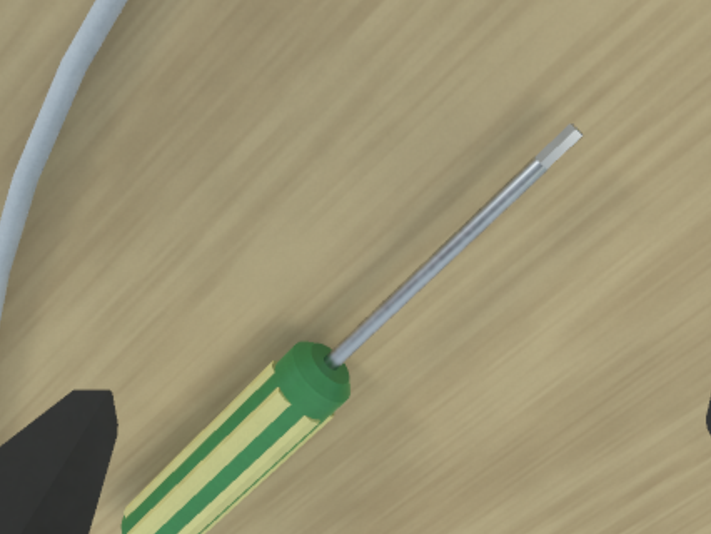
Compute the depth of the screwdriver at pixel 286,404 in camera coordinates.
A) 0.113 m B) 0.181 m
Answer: B) 0.181 m
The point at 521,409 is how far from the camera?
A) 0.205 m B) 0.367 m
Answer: A) 0.205 m
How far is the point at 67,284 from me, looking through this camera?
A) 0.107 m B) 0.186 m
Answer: B) 0.186 m
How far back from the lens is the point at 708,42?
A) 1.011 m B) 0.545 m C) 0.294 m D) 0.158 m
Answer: D) 0.158 m
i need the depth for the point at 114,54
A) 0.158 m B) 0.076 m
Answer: A) 0.158 m
